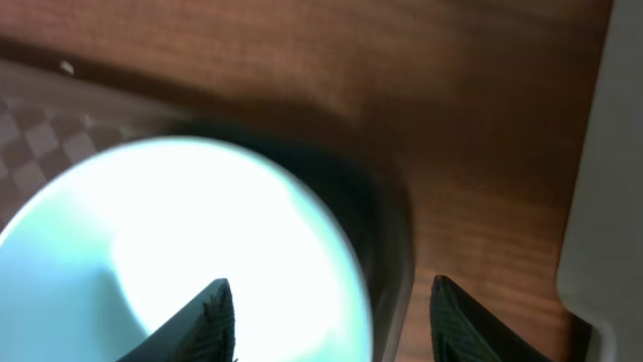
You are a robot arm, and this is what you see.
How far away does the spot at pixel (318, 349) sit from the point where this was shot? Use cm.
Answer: Around 15.6 centimetres.
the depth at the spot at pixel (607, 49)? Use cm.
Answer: Around 16.1 centimetres.
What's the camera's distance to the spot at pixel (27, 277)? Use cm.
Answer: Around 13.6 centimetres.
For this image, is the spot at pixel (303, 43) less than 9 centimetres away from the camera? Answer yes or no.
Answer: No.
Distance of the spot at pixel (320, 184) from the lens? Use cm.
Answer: Around 16.5 centimetres.
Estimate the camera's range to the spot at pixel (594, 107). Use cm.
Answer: Around 16.1 centimetres.
